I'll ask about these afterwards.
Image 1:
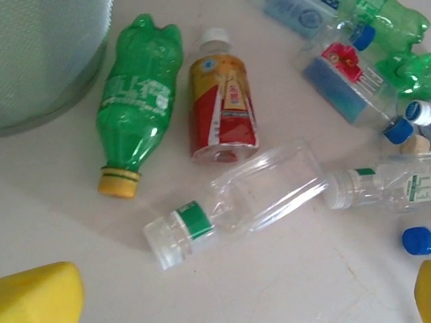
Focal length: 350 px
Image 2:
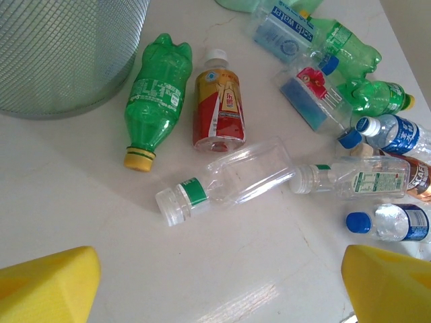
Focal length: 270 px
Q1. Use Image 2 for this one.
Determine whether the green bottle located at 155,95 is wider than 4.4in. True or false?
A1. false

